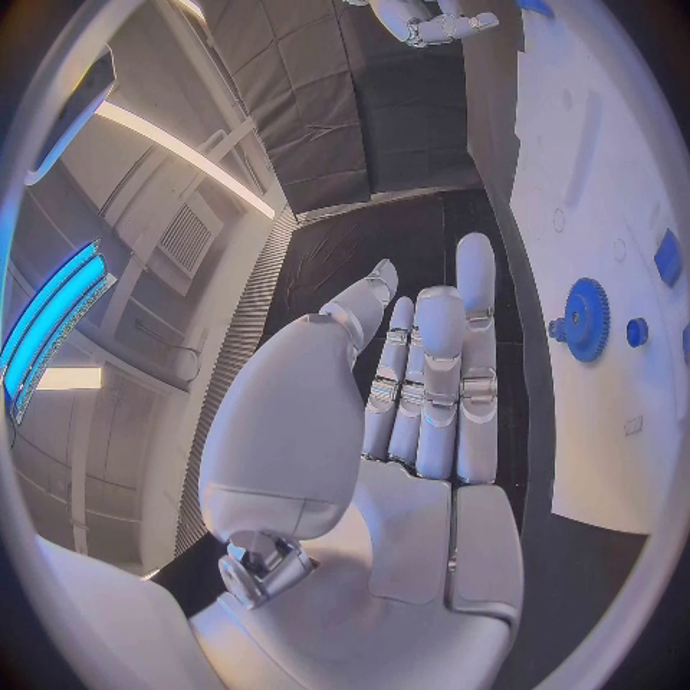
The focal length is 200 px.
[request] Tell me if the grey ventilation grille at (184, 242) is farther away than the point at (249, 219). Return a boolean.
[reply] false
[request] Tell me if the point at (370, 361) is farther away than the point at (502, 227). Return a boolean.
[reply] true
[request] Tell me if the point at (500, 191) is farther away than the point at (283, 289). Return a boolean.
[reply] false
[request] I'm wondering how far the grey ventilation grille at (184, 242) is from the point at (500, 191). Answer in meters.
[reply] The direct distance between the point at (500, 191) and the grey ventilation grille at (184, 242) works out to 2.35 metres.
